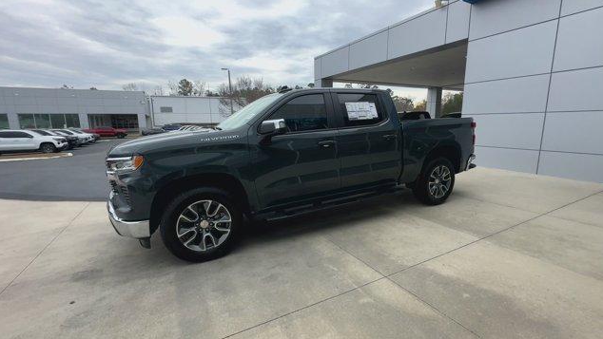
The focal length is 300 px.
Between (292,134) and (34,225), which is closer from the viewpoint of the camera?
(292,134)

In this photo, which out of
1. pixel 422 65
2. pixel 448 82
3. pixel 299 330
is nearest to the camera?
pixel 299 330

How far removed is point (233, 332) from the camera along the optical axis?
7.59 ft

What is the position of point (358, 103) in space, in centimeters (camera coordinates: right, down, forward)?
(83, -97, 435)

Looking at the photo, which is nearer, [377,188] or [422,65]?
[377,188]

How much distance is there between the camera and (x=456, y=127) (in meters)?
5.21

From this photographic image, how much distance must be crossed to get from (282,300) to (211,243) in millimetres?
1236

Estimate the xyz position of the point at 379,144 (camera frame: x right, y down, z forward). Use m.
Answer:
(1.15, -0.36, 4.37)

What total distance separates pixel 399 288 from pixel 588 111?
7.48m

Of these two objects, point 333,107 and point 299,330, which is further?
point 333,107

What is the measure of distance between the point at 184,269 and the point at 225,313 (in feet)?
3.43

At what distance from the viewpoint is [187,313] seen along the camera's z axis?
2.57 meters

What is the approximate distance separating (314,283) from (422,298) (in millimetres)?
997

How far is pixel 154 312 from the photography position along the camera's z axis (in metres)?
2.59

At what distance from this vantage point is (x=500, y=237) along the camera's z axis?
385 centimetres

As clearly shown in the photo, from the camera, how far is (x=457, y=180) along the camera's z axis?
7218 millimetres

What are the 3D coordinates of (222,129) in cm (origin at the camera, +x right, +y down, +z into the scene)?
(-102, -51, 382)

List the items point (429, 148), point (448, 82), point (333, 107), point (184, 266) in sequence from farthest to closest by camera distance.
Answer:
point (448, 82)
point (429, 148)
point (333, 107)
point (184, 266)

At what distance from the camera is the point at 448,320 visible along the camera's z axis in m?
2.36

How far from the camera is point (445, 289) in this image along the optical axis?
2.77m

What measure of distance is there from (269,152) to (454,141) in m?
3.45

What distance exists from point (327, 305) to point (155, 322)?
144 centimetres

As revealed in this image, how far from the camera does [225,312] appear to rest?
2557 mm
